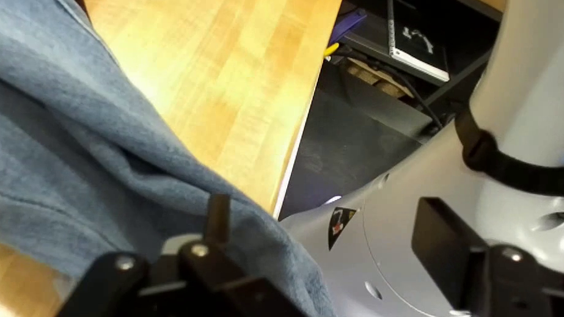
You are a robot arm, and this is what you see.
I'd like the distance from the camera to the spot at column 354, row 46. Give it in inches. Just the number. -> 51.4
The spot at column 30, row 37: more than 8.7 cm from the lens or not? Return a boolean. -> True
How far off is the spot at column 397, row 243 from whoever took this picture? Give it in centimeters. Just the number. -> 28.6
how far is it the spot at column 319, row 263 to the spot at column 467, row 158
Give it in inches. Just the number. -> 5.8
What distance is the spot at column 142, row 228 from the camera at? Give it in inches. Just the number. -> 7.6
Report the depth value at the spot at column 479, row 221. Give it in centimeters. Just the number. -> 24.4
